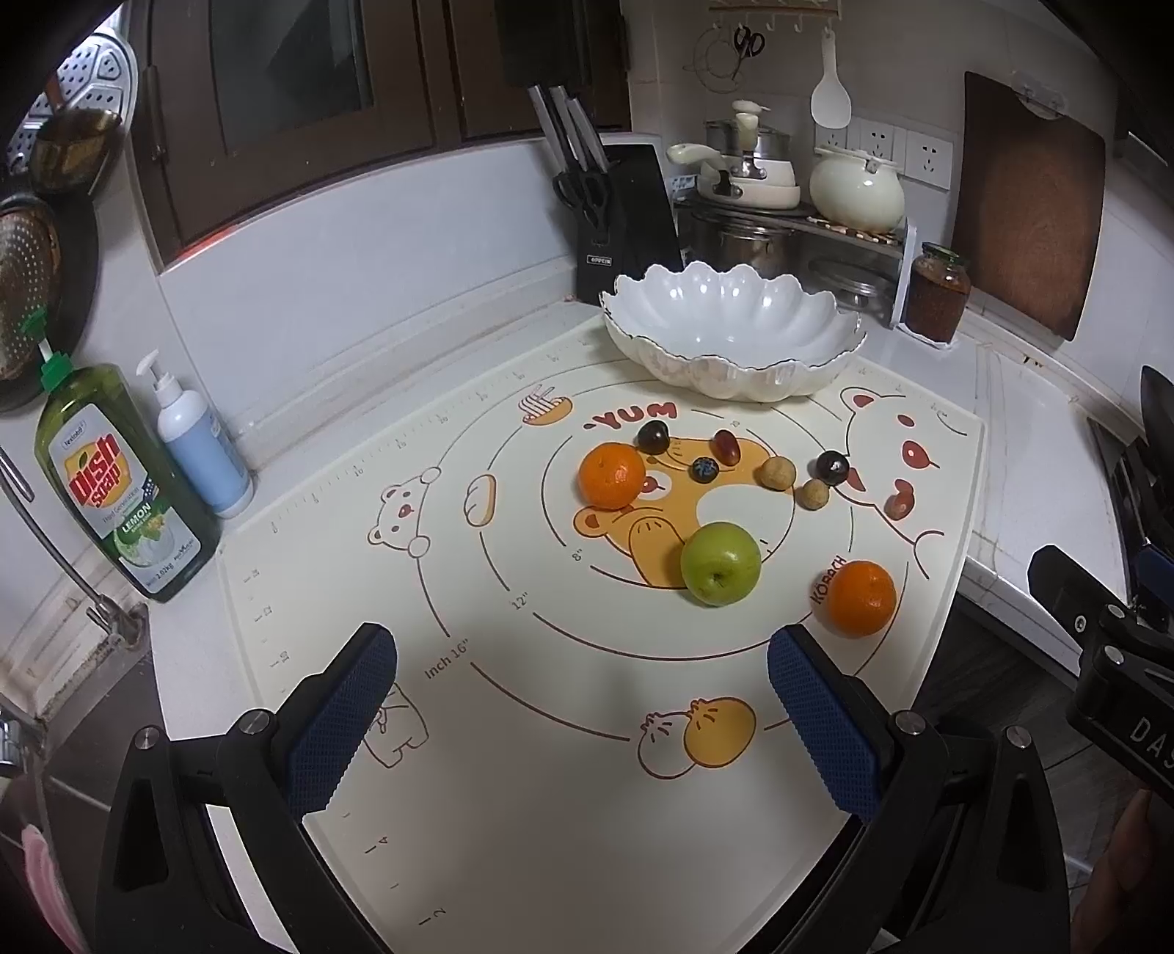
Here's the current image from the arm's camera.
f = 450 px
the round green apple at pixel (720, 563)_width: 49 mm
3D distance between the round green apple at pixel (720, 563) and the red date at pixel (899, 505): 177 mm
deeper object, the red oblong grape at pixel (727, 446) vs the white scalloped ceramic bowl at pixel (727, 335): the white scalloped ceramic bowl
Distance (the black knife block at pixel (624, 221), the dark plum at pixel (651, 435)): 335 mm
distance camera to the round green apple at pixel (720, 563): 242 mm
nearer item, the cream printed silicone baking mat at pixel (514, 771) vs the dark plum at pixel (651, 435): the cream printed silicone baking mat
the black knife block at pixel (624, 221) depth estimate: 498 mm
